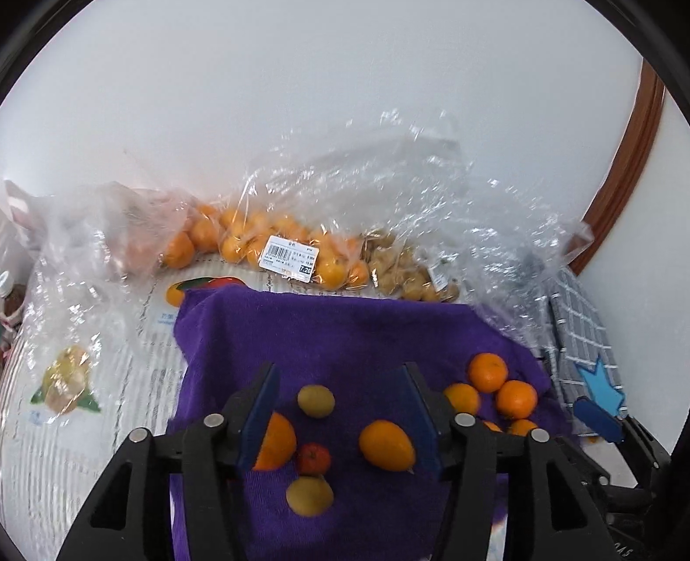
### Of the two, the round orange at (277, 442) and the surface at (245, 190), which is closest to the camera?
the round orange at (277, 442)

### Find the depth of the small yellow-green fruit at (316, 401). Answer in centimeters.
~17.1 cm

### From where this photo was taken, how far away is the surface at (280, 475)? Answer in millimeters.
~137 mm

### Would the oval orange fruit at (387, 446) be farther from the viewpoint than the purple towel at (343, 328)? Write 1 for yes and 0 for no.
0

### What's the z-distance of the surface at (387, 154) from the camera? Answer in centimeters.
~30.3 cm

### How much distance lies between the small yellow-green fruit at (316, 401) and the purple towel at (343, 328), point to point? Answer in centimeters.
~8.0 cm

